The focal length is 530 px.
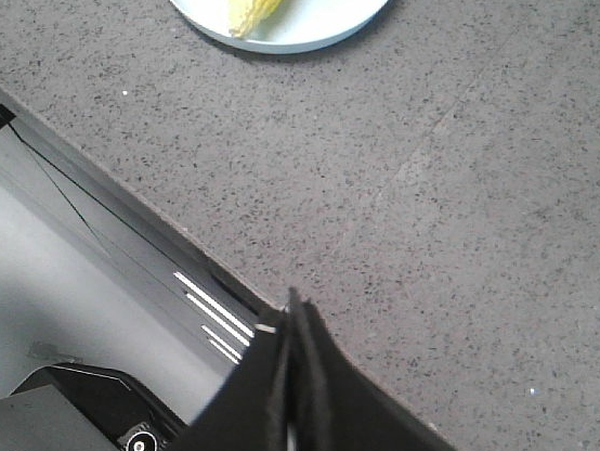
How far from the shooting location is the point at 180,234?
0.319 metres

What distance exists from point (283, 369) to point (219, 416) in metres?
0.016

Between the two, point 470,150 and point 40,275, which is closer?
point 470,150

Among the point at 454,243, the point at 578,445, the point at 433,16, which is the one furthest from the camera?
the point at 433,16

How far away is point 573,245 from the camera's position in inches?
12.83

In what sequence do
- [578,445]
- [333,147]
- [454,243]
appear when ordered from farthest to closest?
1. [333,147]
2. [454,243]
3. [578,445]

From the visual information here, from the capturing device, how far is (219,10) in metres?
0.382

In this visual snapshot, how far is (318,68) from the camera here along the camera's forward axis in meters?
0.371

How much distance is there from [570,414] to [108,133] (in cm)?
31.1

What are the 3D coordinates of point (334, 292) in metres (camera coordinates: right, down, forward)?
(0.019, 0.038, 0.307)

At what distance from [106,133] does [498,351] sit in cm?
26.9

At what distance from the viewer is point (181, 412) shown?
1073 millimetres

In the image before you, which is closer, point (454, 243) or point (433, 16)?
point (454, 243)

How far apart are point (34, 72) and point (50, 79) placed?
14mm

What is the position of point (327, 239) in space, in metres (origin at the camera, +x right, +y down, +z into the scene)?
(0.016, 0.008, 0.320)

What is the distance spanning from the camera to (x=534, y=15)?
1.316 ft

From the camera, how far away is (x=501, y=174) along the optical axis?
344 millimetres

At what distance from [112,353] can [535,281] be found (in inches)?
38.76

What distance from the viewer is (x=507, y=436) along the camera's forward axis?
281mm

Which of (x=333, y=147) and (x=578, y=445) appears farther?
(x=333, y=147)

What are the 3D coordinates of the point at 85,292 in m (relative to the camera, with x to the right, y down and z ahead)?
(-0.468, 0.145, 1.159)

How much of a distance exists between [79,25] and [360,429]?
1.269 feet

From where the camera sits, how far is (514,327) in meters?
0.304
